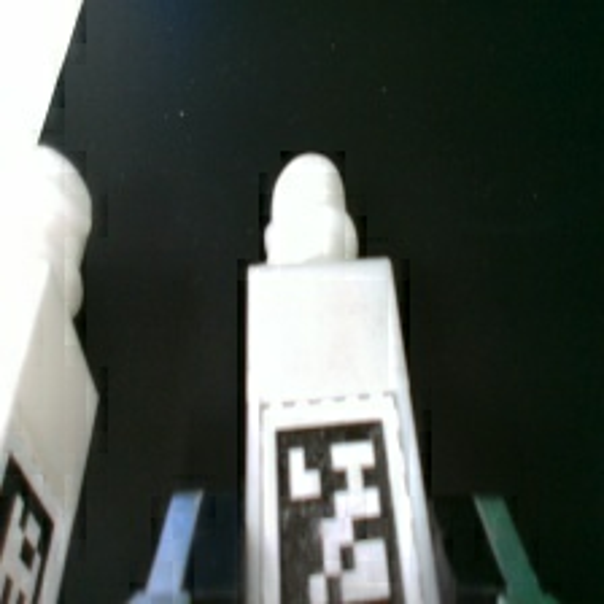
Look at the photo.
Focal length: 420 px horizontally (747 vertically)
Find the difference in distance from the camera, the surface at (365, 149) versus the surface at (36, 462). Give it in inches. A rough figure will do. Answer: 3 inches
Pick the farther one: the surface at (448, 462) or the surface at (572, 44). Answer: The surface at (572, 44)
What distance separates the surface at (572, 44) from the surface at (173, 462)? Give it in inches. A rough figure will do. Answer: 7 inches
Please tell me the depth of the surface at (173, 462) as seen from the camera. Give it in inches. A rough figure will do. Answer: 4 inches
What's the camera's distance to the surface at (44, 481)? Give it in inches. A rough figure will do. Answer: 3 inches
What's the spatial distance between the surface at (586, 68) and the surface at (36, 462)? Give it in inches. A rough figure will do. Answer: 8 inches
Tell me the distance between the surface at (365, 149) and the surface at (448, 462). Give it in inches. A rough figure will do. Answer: 3 inches
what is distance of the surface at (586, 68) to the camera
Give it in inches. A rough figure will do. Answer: 7 inches
